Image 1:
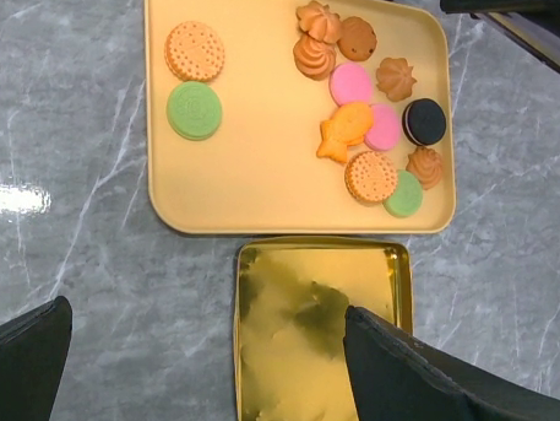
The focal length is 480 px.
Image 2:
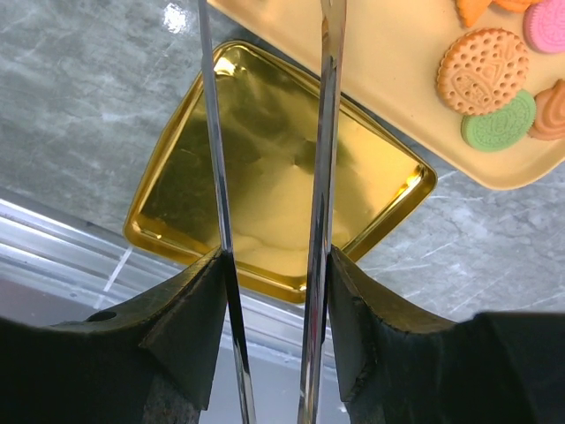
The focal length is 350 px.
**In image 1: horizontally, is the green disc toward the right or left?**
left

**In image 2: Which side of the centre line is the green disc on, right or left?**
right

